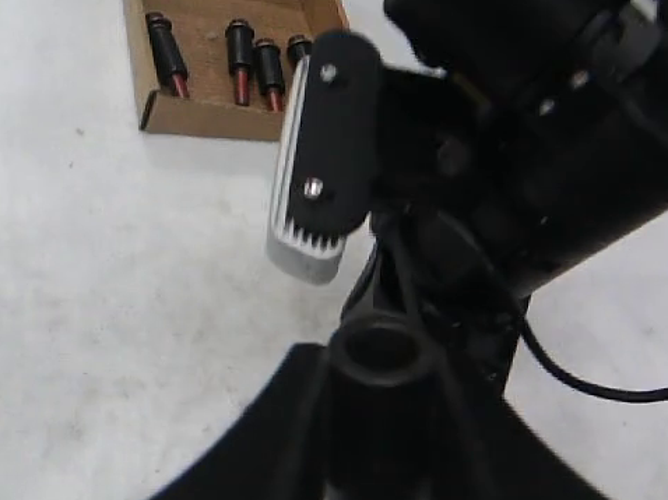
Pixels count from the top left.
> In this picture, how far from the camera is the open cardboard box at [213, 119] (inches)? Tell me briefly.
The open cardboard box at [213, 119] appears at a camera distance of 17.5 inches.
> In this picture, how far from the camera is pixel [236, 28] (inches)? Tell me briefly.
Pixel [236, 28] appears at a camera distance of 19.5 inches.
> In this picture, how far from the camera is the black sleeve at [378, 435] (inches)? Tell me briefly.
The black sleeve at [378, 435] appears at a camera distance of 4.1 inches.
> In this picture, how far from the camera is pixel [228, 461] (inches)? Tell me briefly.
Pixel [228, 461] appears at a camera distance of 3.2 inches.
> In this picture, how far from the camera is pixel [587, 78] (inches)? Tell me briefly.
Pixel [587, 78] appears at a camera distance of 7.3 inches.
> In this picture, how far from the camera is pixel [487, 462] (inches)? Tell me briefly.
Pixel [487, 462] appears at a camera distance of 3.2 inches.
